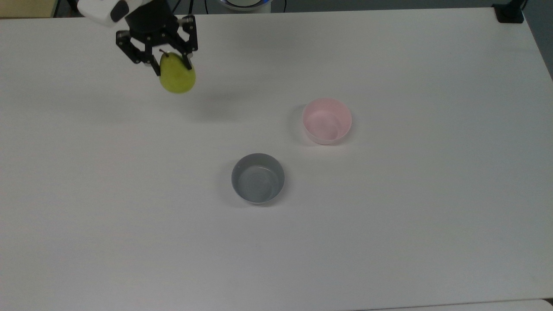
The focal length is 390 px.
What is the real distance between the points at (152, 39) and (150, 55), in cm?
3.6
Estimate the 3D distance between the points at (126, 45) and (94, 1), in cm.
12.6
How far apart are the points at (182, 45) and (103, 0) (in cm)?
17.3
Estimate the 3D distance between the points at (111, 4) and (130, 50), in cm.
14.7
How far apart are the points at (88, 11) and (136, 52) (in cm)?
16.0
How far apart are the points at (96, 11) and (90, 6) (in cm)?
1.5
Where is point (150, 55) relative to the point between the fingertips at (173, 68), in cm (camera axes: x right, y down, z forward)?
-2.8, -1.1, -5.4
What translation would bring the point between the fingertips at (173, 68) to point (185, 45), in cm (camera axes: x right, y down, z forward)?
3.4, -3.2, -4.4
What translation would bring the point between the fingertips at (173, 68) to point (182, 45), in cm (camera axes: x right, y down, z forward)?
3.0, -2.9, -5.4
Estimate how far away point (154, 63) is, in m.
0.717
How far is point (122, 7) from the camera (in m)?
0.546
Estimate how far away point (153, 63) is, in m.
0.710
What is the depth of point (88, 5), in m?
0.539
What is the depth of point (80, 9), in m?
0.549
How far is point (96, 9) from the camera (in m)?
0.534
